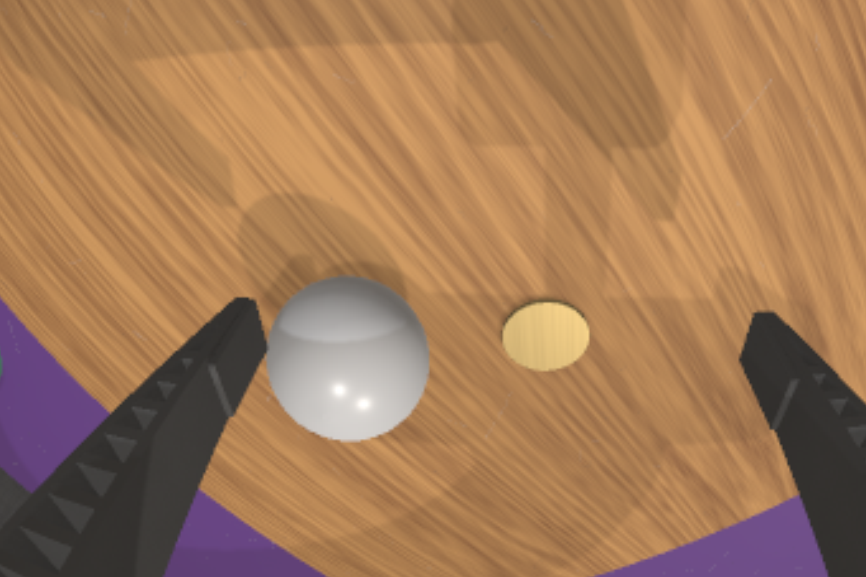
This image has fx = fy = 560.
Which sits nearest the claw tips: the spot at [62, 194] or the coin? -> the coin
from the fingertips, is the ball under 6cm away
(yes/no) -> yes
